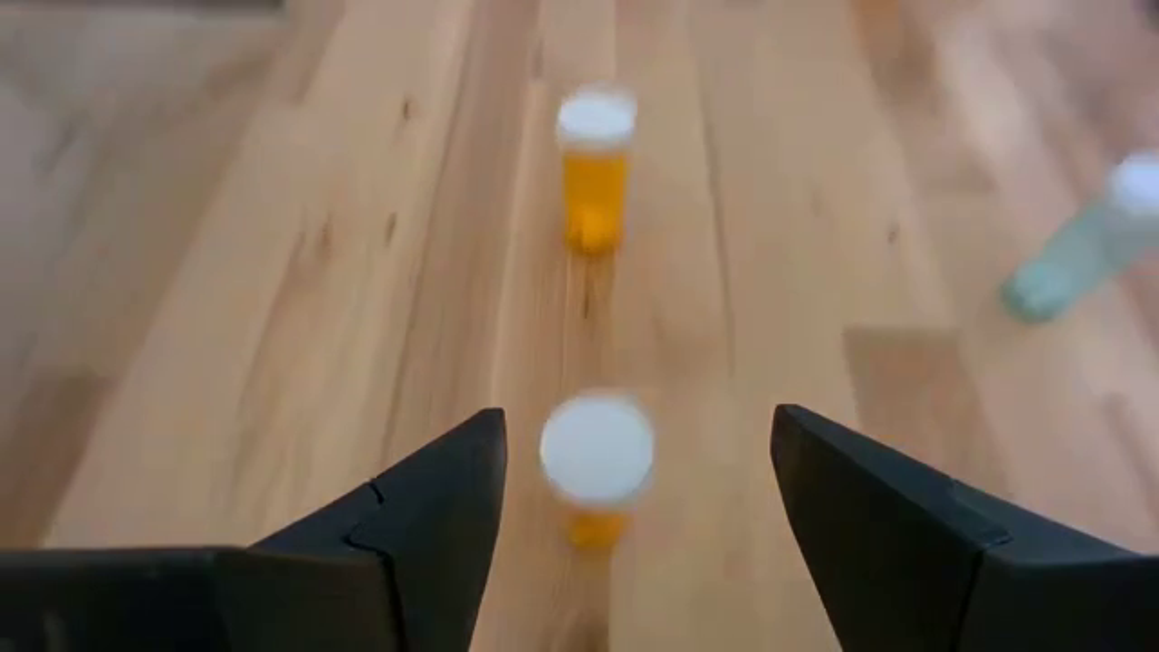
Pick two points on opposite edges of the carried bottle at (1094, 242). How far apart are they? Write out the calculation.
True size ≈ 2.3 cm
Edges: (1072, 221), (1122, 268)
Size in the image = √((1122 − 1072)² + (268 − 221)²) = 69 px
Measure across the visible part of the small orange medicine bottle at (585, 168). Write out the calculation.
True size ≈ 2.3 cm
Edges: (563, 166), (626, 173)
Size in the image = √((626 − 563)² + (173 − 166)²) = 63 px
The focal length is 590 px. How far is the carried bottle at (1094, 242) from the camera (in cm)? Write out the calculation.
Distance = focal length × true size ÷ size in the image = 590 × 2.3 ÷ 69 = 19.7 cm
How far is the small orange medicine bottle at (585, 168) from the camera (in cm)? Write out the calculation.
Distance = focal length × true size ÷ size in the image = 590 × 2.3 ÷ 63 = 21.5 cm
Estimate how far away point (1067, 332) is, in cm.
22.7
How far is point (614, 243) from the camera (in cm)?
24.4
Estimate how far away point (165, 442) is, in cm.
19.6
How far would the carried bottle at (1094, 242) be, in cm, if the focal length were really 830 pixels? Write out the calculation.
Distance = focal length × true size ÷ size in the image = 830 × 2.3 ÷ 69 = 27.7 cm
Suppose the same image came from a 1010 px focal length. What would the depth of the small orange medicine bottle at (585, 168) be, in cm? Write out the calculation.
Distance = focal length × true size ÷ size in the image = 1010 × 2.3 ÷ 63 = 36.9 cm
